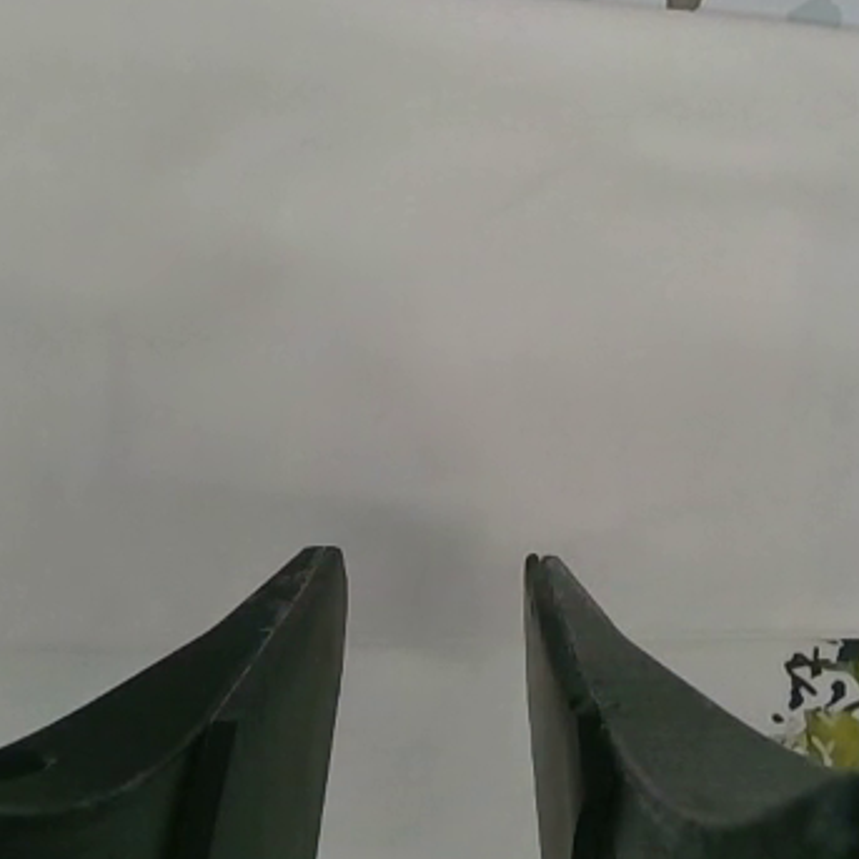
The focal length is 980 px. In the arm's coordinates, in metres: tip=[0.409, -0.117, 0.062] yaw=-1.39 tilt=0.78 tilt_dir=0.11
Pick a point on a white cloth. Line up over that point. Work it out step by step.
White cloth: pixel (111, 274)
Where the gripper would land: (425, 520)
Error right in the image ~ -0.060 m
Error up in the image ~ 0.049 m
Image right, in the arm's axes = (cos(yaw), sin(yaw)) = (cos(-1.39), sin(-1.39)) = (0.180, -0.984)
Image up, in the arm's axes = (-sin(yaw), cos(yaw)) = (0.984, 0.180)
Move = error right * image right + error up * image up = -0.060 * (0.180, -0.984) + 0.049 * (0.984, 0.180) = (0.037, 0.068) m
New position = tip + move = (0.409, -0.117) + (0.037, 0.068) = (0.446, -0.049) m
Length of the move = sqrt(0.037**2 + 0.068**2) = 0.077 m
Lined up before moving (within 0.02 m)? 0.077 >= 0.02, so no
